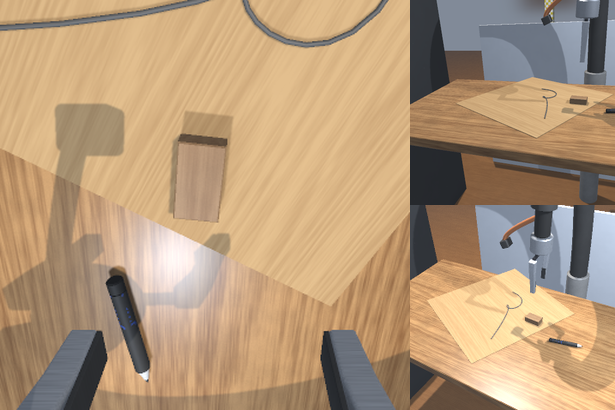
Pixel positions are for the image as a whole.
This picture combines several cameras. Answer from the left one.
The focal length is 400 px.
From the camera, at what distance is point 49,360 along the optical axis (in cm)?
34.3

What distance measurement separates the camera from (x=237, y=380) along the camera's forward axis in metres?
0.34

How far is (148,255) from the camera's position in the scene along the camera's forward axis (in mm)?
293

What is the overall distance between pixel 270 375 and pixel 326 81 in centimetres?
24.4

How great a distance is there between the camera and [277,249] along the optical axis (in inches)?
11.15

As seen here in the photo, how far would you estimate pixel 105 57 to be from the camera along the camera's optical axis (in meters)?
0.23

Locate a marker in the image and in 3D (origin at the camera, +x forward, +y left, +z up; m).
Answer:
(128, 326), at (0.308, 0.055, -0.089)

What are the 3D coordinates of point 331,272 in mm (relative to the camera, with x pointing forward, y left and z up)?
(290, -93, -50)

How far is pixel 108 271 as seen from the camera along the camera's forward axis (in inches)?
11.87

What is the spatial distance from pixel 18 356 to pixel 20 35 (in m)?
0.25

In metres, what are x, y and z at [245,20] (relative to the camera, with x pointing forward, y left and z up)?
(0.218, -0.023, 0.104)

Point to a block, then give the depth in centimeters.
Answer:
[199, 177], 24.2 centimeters

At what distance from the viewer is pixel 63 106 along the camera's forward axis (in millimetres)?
247

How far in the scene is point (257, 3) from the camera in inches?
8.43
